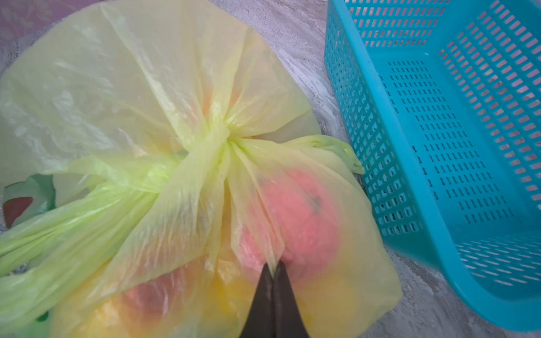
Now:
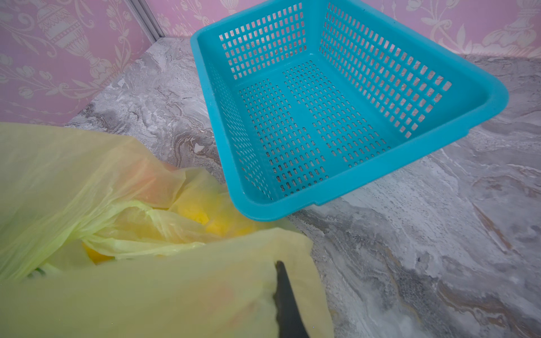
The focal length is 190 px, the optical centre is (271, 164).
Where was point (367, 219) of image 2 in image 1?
hidden
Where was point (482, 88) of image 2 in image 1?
out of view
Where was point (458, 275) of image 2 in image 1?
out of view
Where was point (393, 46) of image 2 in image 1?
out of view
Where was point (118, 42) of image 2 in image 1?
out of view
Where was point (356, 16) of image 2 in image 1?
out of view
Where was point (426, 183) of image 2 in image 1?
out of view
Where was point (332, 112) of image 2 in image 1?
[447, 141]
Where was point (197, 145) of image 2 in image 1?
hidden
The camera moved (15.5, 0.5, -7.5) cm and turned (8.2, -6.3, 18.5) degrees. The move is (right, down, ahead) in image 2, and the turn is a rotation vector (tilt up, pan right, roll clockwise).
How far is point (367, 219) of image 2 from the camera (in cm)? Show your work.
Same point in image 1: hidden, so can't triangulate
Depth by eye ≈ 23.3 cm
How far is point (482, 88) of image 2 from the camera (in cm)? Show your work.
Same point in image 1: out of view, so can't triangulate
Depth by eye ≈ 17.4 cm
